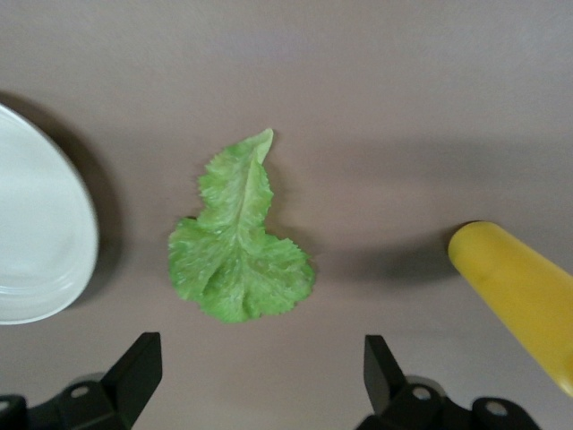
Q: distance from the green lettuce leaf at (238,252) to the yellow squeeze bottle at (524,296)?
[a] 8.3 cm [b] 19.5 cm [c] 12.8 cm [d] 5.4 cm
A: [b]
Q: distance from the point at (289,313) to the point at (467,150)?
[a] 13.6 cm [b] 20.2 cm
A: [b]
Q: distance from the point at (380,352) to the point at (52,47)?
[a] 11.3 cm [b] 18.0 cm [c] 45.8 cm [d] 28.7 cm
A: [d]
Q: distance from the point at (374,382) to the point at (156,47)?
[a] 63.1 cm [b] 24.6 cm [c] 39.4 cm
A: [b]
Q: What depth does the camera see the green lettuce leaf at (238,252) at?
[a] 8.5 cm [b] 15.4 cm [c] 28.0 cm [d] 4.7 cm
A: [c]
Q: Is the gap between the camera and the point at (156,47) smaller than 40 cm?
[a] Yes [b] No
A: [a]
Q: depth of the point at (289,313)
[a] 48.6 cm [b] 31.9 cm
A: [b]
Q: Let me know the depth of the point at (52,47).
[a] 40.3 cm [b] 24.2 cm
A: [b]
